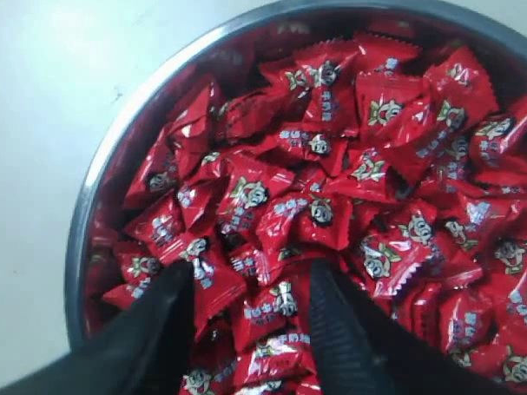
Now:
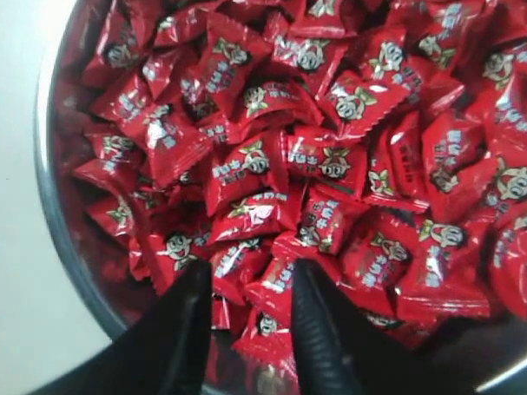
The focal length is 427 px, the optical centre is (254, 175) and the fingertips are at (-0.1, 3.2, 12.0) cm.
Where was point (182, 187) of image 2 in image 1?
[210, 322]
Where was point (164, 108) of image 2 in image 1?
[202, 244]
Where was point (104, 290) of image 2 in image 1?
out of view
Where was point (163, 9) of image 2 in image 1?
[209, 146]
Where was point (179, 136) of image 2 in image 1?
[215, 277]
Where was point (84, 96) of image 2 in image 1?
[119, 215]
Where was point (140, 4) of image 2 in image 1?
[186, 139]
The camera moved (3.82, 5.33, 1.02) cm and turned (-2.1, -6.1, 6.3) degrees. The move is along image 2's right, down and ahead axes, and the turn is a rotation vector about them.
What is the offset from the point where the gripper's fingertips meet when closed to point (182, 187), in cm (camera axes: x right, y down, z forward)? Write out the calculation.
In image 1: (210, 322)
Lens distortion: small
With the camera's turn undone = (210, 322) rotated by (2.1, 6.1, -6.3) degrees = (271, 306)
Parallax in y = 306 - 187 = 119 px
Pixels from centre = 306 - 175 = 131 px
Depth = (focal length · move down - pixels from centre · move ahead) / parallax = (427 · 5.33 - 131 · 1.02) / 119 = (2275.91 - 133.62) / 119 = 2142.29 / 119 = 18.0 cm
Right of the camera = (x - centre x) · depth / focal length = (182 - 254) · 18.0 / 427 = -3.0 cm
Down from the camera = (y - centre y) · depth / focal length = (187 - 175) · 18.0 / 427 = 0.5 cm
From the fingertips = (right, down, depth) - fingertips = (-3.0, 0.5, 18.0) - (-0.1, 3.2, 12.0) = (-2.9, -2.7, 6.0) cm
Between the fingers? no
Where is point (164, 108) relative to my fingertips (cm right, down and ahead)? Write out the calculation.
In image 1: (202, 244)
Lens distortion: small
With the camera's turn undone = (202, 244) rotated by (2.1, 6.1, -6.3) degrees = (255, 230)
Parallax in y = 230 - 108 = 122 px
Pixels from centre = 230 - 175 = 55 px
Depth = (focal length · move down - pixels from centre · move ahead) / parallax = (427 · 5.33 - 55 · 1.02) / 122 = (2275.91 - 56.1) / 122 = 2219.81 / 122 = 18.2 cm
Right of the camera = (x - centre x) · depth / focal length = (164 - 254) · 18.2 / 427 = -3.8 cm
Down from the camera = (y - centre y) · depth / focal length = (108 - 175) · 18.2 / 427 = -2.9 cm
From the fingertips = (right, down, depth) - fingertips = (-3.8, -2.9, 18.2) - (-0.1, 3.2, 12.0) = (-3.7, -6.1, 6.2) cm
Between the fingers? no
